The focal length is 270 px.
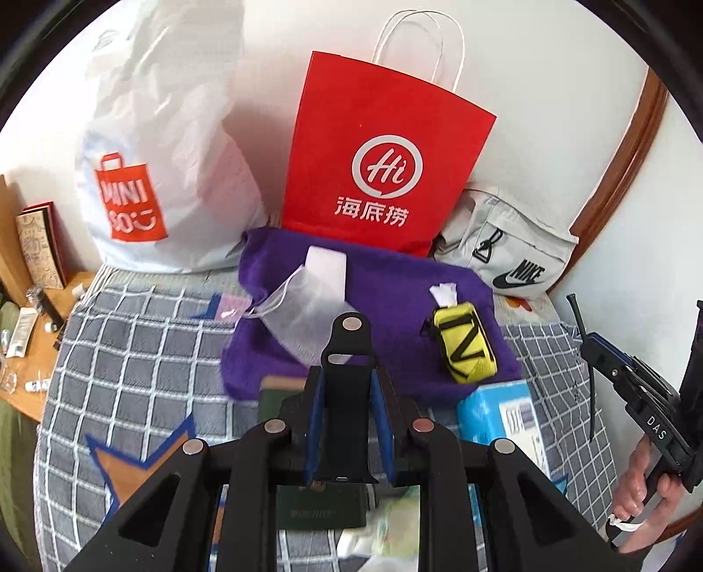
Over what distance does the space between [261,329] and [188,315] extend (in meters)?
0.10

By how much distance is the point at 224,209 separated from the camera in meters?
0.25

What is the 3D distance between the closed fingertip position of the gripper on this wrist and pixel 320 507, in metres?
0.10

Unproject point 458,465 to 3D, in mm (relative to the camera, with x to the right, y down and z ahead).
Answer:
(28, 40, 55)

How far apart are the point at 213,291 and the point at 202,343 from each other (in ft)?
0.23

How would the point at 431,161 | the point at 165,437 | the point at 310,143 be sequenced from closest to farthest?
1. the point at 165,437
2. the point at 310,143
3. the point at 431,161

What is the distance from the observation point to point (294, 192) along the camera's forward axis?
1.010ft

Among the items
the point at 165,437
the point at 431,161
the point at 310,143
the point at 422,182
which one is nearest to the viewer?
the point at 165,437

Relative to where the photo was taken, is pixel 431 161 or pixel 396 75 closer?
pixel 396 75

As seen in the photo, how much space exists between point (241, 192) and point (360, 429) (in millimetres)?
267

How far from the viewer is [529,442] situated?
217 millimetres

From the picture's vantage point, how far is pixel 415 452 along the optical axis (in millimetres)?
67

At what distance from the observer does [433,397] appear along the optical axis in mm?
260

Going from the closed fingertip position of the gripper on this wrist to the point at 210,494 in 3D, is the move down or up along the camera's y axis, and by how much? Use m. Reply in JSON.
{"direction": "down", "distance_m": 0.017}

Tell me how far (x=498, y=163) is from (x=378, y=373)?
490 mm

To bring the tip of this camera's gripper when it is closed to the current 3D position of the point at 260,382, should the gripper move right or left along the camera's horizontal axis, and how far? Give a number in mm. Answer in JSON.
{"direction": "left", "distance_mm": 71}

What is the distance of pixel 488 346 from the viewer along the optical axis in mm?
319

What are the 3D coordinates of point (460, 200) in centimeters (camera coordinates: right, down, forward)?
(18.2, -16.8, 38.4)

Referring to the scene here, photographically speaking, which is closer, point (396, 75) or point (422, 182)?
point (396, 75)

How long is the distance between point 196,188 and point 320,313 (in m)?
0.18

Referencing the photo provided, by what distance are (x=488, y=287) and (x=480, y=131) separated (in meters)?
0.24

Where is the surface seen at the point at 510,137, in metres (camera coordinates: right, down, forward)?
(0.297, -0.305, 0.353)

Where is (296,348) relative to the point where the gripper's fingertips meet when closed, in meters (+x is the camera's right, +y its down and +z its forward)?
(-0.051, 0.009, 0.137)

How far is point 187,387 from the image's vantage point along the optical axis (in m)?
0.22

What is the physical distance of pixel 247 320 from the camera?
0.807ft

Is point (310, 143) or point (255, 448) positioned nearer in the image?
point (255, 448)

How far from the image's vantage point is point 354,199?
32.0cm
